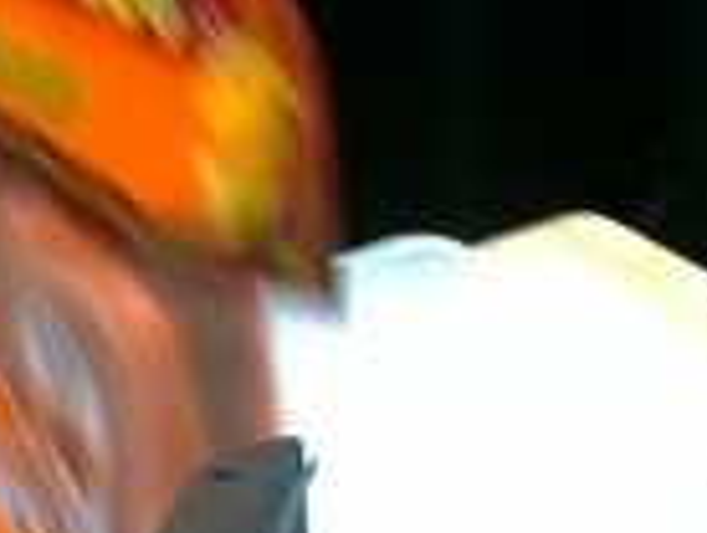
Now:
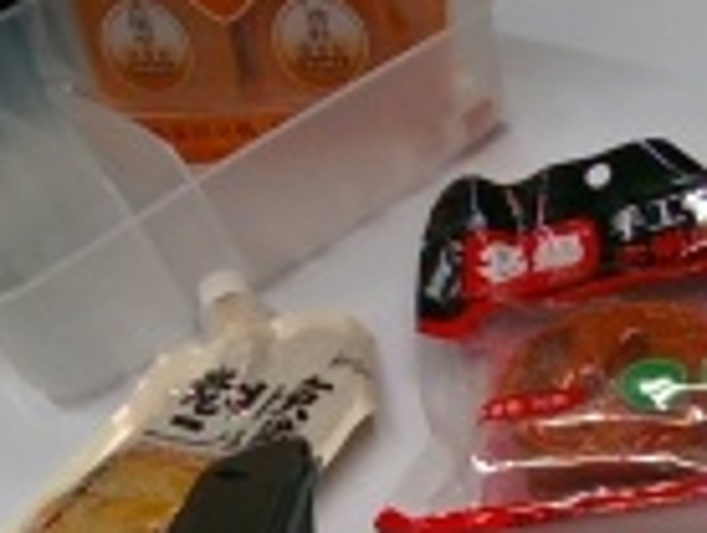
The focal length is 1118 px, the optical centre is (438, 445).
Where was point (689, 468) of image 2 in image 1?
out of view
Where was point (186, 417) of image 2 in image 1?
out of view
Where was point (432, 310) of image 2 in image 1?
out of view
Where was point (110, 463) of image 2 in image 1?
out of view
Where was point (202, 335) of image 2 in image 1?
out of view
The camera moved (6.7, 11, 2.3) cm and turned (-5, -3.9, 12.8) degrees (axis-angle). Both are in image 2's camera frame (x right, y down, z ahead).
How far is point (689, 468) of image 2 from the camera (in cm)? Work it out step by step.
Same point in image 1: out of view, so can't triangulate
Depth ≈ 26.2 cm
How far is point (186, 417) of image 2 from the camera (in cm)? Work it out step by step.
Same point in image 1: out of view, so can't triangulate
Depth ≈ 35.1 cm
